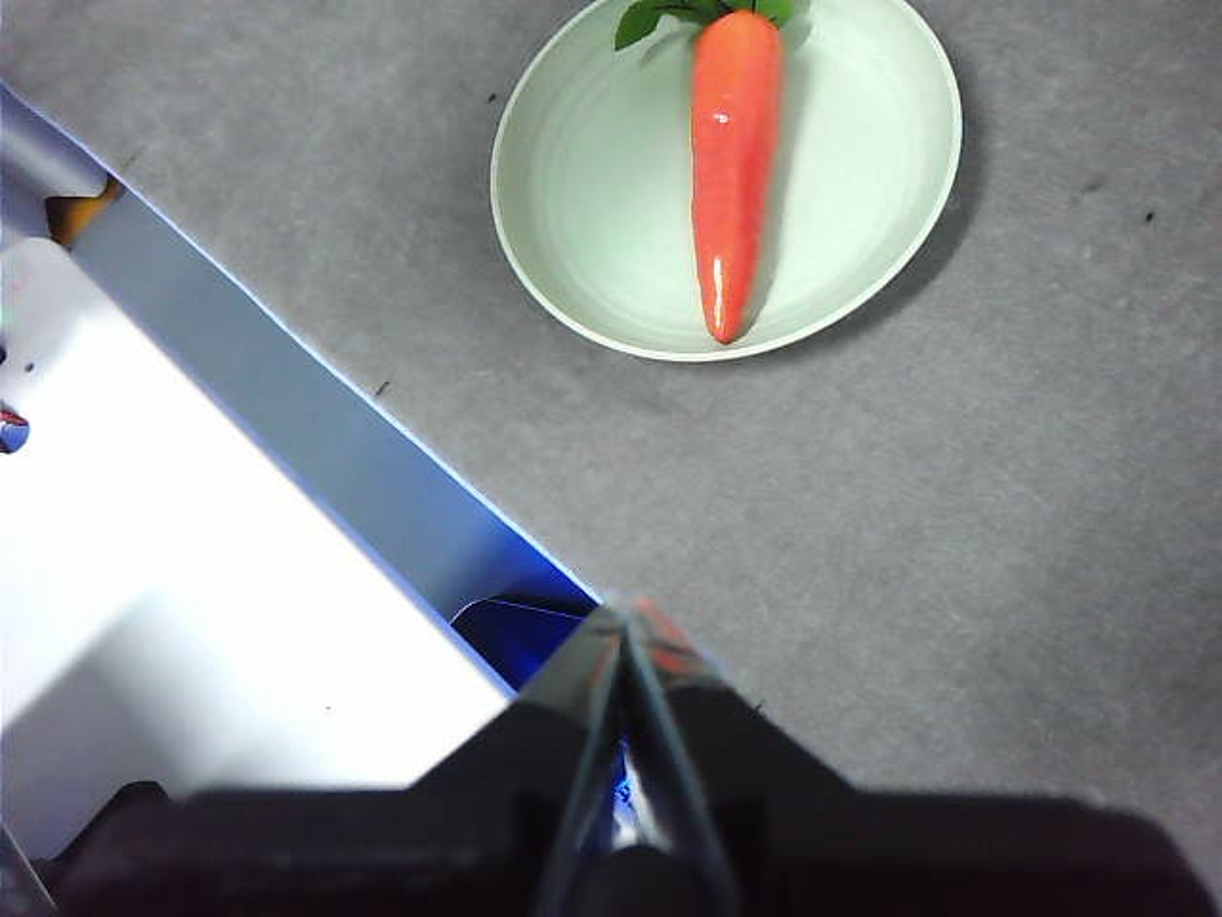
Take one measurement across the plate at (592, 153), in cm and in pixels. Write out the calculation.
Real span ≈ 19.5 cm
Edges: (491, 180), (951, 180)
Span in the image = 951 - 491 = 460 px
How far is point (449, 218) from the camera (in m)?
0.414
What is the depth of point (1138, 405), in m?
0.318
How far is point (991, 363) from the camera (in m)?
0.336
